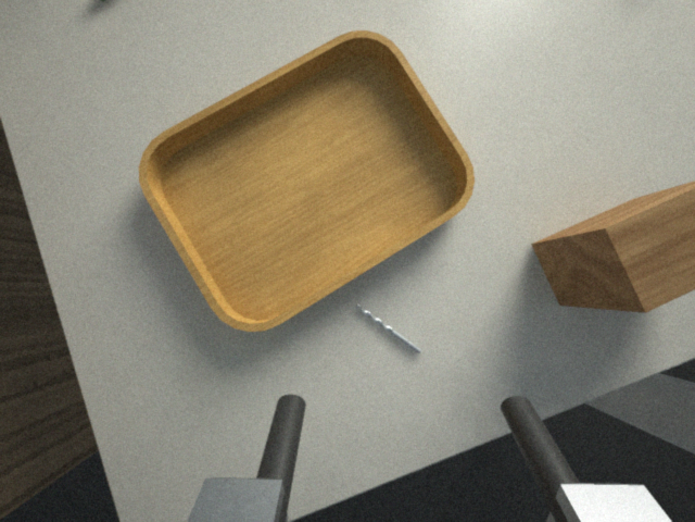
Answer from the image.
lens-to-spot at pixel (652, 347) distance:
23 cm
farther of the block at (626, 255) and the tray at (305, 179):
the tray
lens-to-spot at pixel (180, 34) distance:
23 cm
